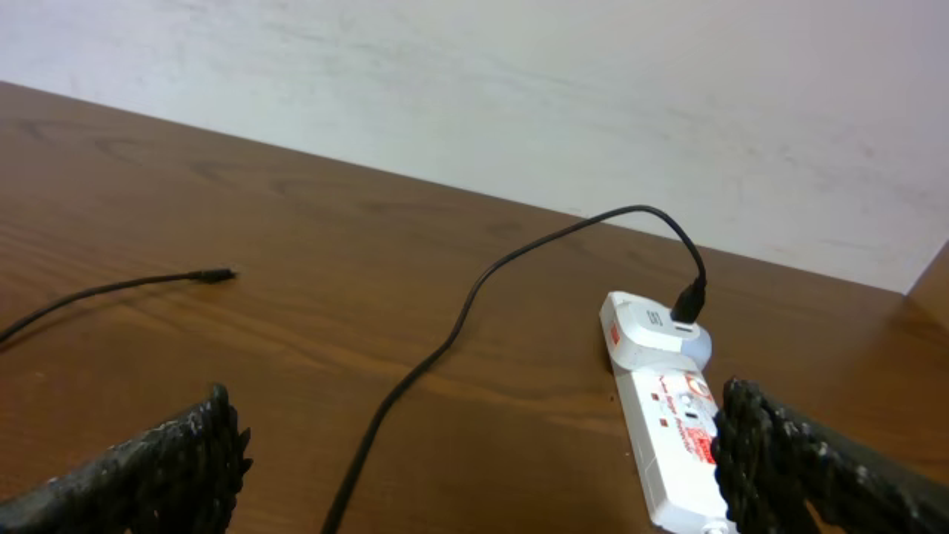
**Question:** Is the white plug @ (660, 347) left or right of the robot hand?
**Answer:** Right

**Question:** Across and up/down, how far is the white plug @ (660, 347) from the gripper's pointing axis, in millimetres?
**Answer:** 133 mm right / 122 mm down

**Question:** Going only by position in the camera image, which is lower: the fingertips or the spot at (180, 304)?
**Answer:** The fingertips

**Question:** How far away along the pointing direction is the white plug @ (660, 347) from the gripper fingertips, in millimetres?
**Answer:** 213 mm

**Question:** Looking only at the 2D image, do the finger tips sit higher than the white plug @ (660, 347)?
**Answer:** No

